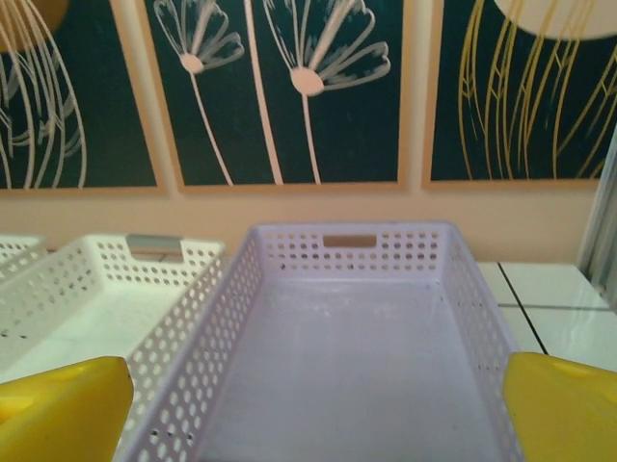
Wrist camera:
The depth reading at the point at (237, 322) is 16.0 in.
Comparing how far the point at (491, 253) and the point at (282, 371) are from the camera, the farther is the point at (491, 253).
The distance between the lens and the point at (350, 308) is 17.8 in.
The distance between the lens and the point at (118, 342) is 16.7 in.
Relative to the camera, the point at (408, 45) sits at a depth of 17.3 in.
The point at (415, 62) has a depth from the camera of 17.6 in.
